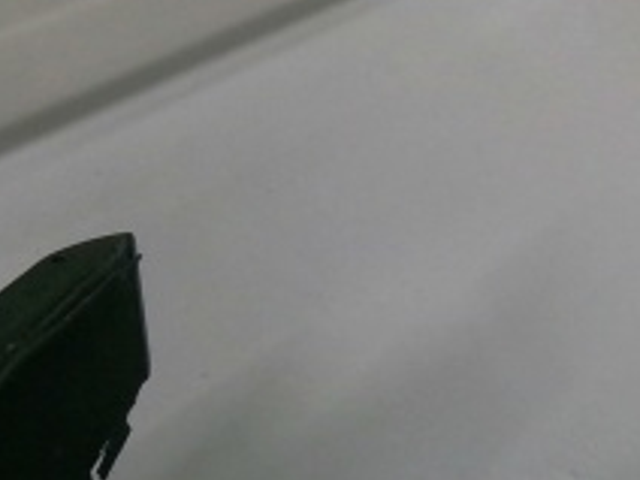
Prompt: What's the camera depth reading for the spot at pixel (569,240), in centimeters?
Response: 14.9

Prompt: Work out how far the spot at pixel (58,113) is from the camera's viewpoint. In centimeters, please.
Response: 16.9

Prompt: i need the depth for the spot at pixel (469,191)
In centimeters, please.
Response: 15.7

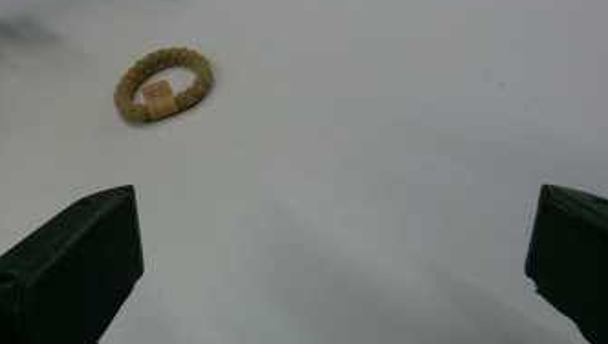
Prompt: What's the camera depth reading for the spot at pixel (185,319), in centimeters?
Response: 13.3

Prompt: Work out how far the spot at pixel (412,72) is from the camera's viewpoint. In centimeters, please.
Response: 19.1

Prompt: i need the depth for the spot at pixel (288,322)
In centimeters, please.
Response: 12.6

